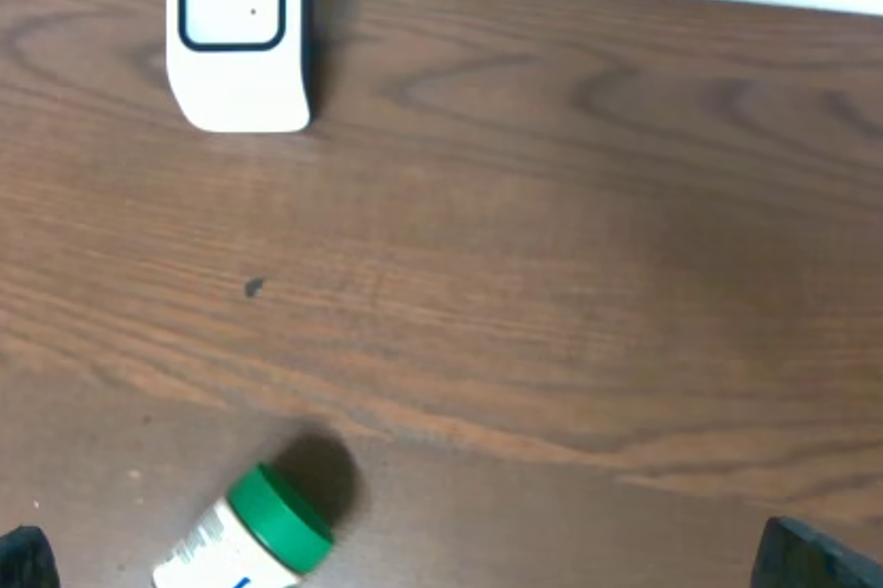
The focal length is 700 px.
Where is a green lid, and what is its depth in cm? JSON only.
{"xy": [286, 527], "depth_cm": 37.5}
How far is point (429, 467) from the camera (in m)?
0.43
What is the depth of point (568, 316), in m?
0.45
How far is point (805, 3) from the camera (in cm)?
48.3
